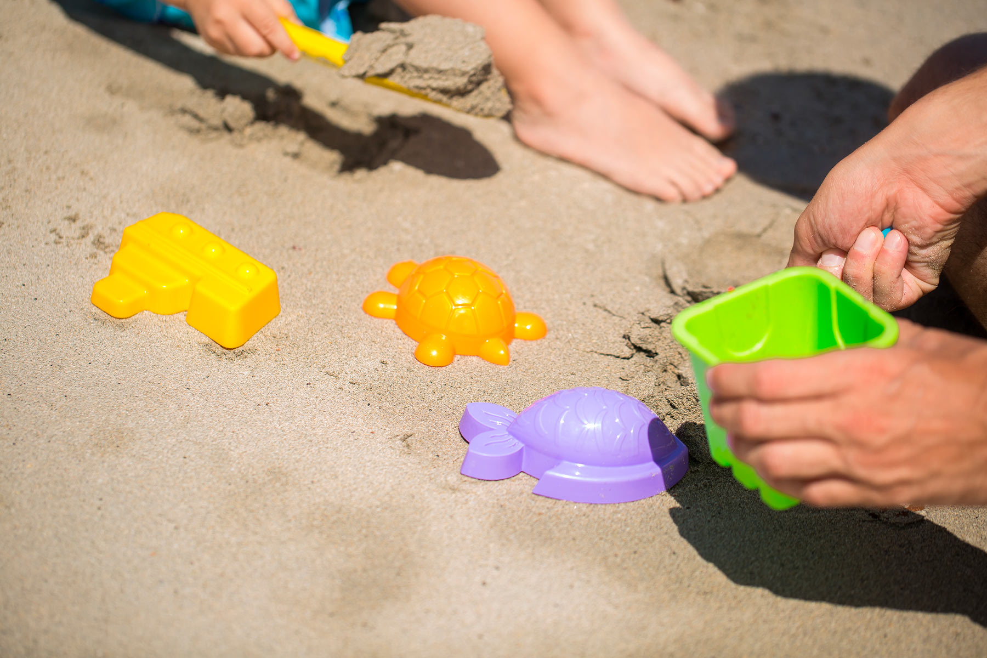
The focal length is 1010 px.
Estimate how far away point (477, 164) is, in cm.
72.4
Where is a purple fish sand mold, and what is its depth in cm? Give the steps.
Position in the image: (576, 447)
Endpoints: (459, 431), (688, 457)
Span in pixels = √((688 − 459)² + (457 − 431)²) = 230 px
True span ≈ 11.8 cm
Distance from the camera = focal length × true span ÷ span in pixels = 1010 × 11.8 ÷ 230 = 51.8 cm
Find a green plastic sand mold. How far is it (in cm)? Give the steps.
Position in the image: (775, 334)
Endpoints: (700, 402), (842, 281)
Span in pixels = √((842 − 700)² + (402 − 281)²) = 187 px
True span ≈ 8.8 cm
Distance from the camera = focal length × true span ÷ span in pixels = 1010 × 8.8 ÷ 187 = 47.5 cm
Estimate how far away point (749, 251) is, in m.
0.683
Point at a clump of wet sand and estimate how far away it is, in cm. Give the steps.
Position in the image: (432, 63)
Endpoints: (351, 39), (503, 83)
Span in pixels = √((503 − 351)² + (83 − 39)²) = 158 px
True span ≈ 10.2 cm
Distance from the camera = focal length × true span ÷ span in pixels = 1010 × 10.2 ÷ 158 = 65.2 cm
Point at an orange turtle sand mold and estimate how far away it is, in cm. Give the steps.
Position in the image: (454, 311)
Endpoints: (371, 293), (543, 334)
Span in pixels = √((543 − 371)² + (334 − 293)²) = 177 px
True span ≈ 10.1 cm
Distance from the camera = focal length × true span ÷ span in pixels = 1010 × 10.1 ÷ 177 = 57.6 cm
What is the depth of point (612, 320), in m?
0.619
